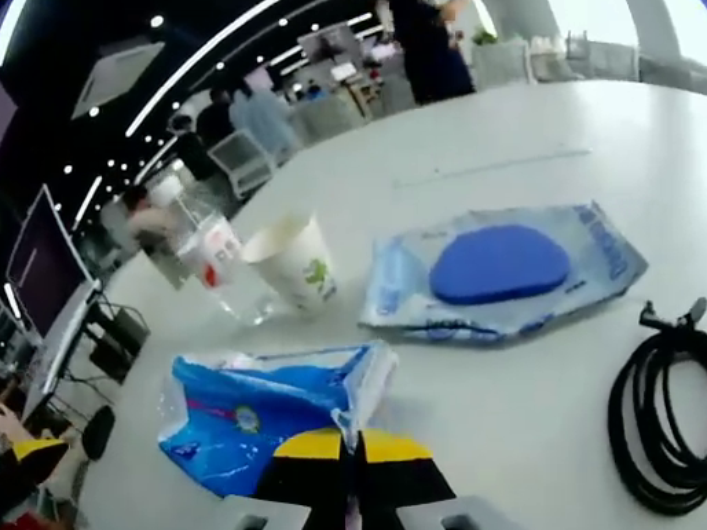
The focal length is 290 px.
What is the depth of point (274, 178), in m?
0.828
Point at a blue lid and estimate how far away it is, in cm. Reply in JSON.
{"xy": [493, 265], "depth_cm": 19.7}
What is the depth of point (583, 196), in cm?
21.2
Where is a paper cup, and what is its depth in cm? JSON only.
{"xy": [288, 252], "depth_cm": 21.7}
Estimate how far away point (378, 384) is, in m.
0.126
